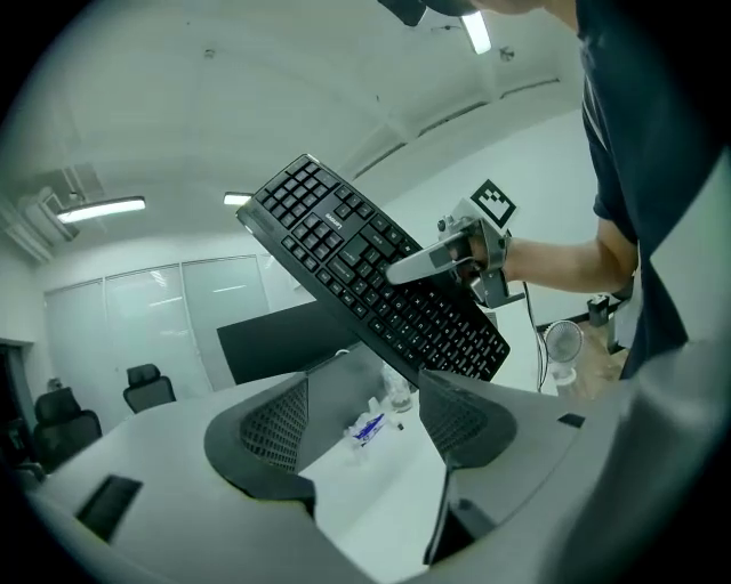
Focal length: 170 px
Operator: 1.7m: is the spot at pixel [238, 252] farther than that from the camera?
Robot: Yep.
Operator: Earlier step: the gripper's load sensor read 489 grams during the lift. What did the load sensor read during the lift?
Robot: The load sensor read 489 grams during the lift.
Operator: Quick one: depth of the keyboard at pixel [366, 286] in metres? Roughly is fine.
Robot: 0.2m.
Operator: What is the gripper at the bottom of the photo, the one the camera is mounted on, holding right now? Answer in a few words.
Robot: Nothing, its jaws look empty.
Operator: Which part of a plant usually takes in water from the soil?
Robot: The roots
Operator: How far back is the spot at pixel [432, 178] relative to the spot at pixel [206, 246], as seen by the camera in metres? Roughly is fine.
Robot: 0.4m.
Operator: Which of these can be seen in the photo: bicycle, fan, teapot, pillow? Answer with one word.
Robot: Fan
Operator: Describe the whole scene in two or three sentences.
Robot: This is a fisheye view of an office-like room with white walls, ceiling lights, glass panels and dark office chairs. A person in a dark shirt is using a hand-held gripper with a square black-and-white marker to hold up a black keyboard above a white table. The two dark jaws of the camera's own gripper are open in the foreground.
